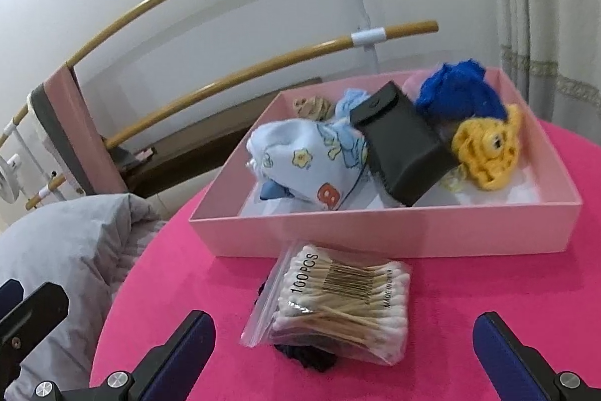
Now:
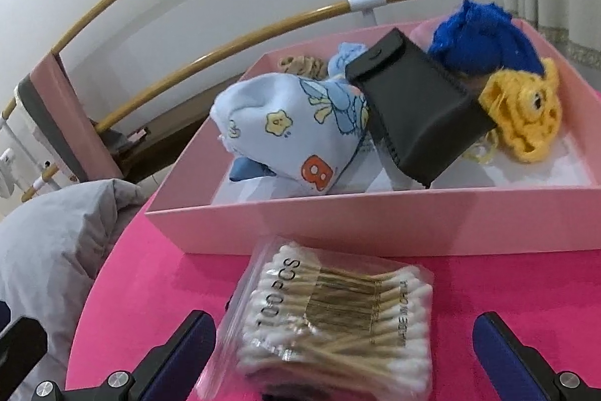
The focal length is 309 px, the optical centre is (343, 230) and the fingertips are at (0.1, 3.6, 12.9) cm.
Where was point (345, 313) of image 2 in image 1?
[351, 286]
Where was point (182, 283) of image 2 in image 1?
[214, 279]
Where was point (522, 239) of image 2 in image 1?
[479, 244]
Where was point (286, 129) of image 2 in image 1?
[307, 163]
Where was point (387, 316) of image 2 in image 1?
[377, 291]
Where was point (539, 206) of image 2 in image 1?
[493, 219]
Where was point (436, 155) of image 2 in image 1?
[416, 185]
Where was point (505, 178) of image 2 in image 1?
[470, 202]
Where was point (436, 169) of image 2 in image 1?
[416, 195]
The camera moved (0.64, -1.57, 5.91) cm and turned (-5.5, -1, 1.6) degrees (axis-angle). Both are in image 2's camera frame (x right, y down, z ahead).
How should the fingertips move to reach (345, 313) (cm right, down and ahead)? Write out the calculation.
Match in image 1: (351, 286)
Lens distortion: small
Without the rotation = (351, 286) rotated by (5.5, 1, -1.6) degrees = (357, 256)
Parallax in y = 256 - 313 = -57 px
Pixels from centre = 256 - 230 = 26 px
Depth = (focal length * move down - pixels from centre * move ahead) / parallax = (309 * (-1.57) - 26 * 5.91) / (-57) = (-485.13 - 153.66) / (-57) = -638.79 / (-57) = 11.2 cm
Right of the camera = (x - centre x) * depth / focal length = (345 - 343) * 11.2 / 309 = 0.1 cm
Down from the camera = (y - centre y) * depth / focal length = (313 - 230) * 11.2 / 309 = 3.0 cm
Offset = (right, down, depth) - fingertips = (0.1, 3.0, 11.2) - (0.1, 3.6, 12.9) = (0.0, -0.6, -1.7) cm
Would closing now pinch that exact spot? maybe
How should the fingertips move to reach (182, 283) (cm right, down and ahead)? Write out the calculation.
Match in image 1: (214, 279)
Lens distortion: too large to triangulate
Estimated depth ~ 18.9 cm
Right of the camera ~ -11.0 cm
Down from the camera ~ 3.6 cm
Offset = (right, down, depth) - fingertips = (-11.0, 3.6, 18.9) - (0.1, 3.6, 12.9) = (-11.1, 0.0, 6.0) cm
Would closing now pinch that exact spot? no
